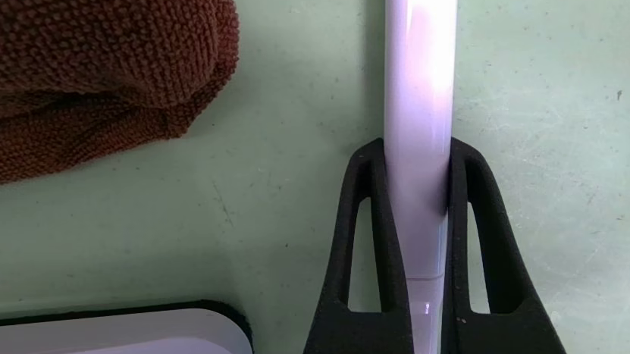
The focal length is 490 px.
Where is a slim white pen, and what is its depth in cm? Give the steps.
Position in the image: (418, 55)
Endpoints: (385, 144), (450, 146)
Span in pixels = √((450 - 385)² + (146 - 144)²) = 65 px
Physical span ≈ 1.3 cm
Distance = focal length · physical span / span in pixels = 490 · 1.3 / 65 = 9.8 cm
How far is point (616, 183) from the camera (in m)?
0.121
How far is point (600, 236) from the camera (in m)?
0.125
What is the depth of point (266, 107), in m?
0.110
